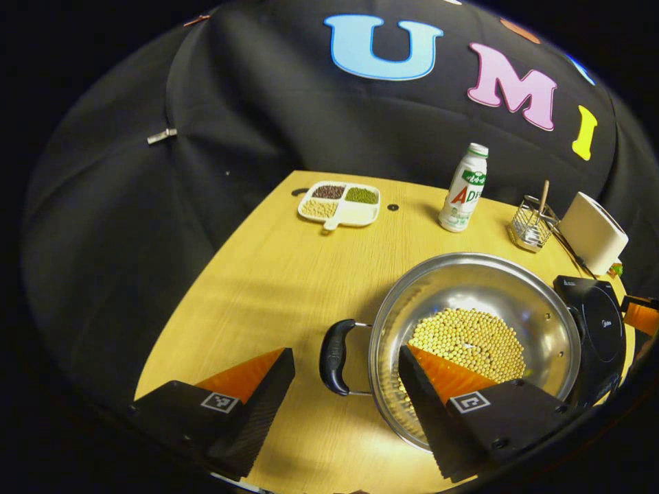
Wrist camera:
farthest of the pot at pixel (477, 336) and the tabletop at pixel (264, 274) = tabletop
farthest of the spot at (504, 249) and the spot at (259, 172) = spot at (259, 172)
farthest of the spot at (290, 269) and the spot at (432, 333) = spot at (290, 269)
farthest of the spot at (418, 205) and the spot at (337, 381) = spot at (418, 205)
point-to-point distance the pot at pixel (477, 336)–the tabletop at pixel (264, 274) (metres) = 0.325
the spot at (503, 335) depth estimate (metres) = 0.214
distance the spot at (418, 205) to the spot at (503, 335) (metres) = 0.376
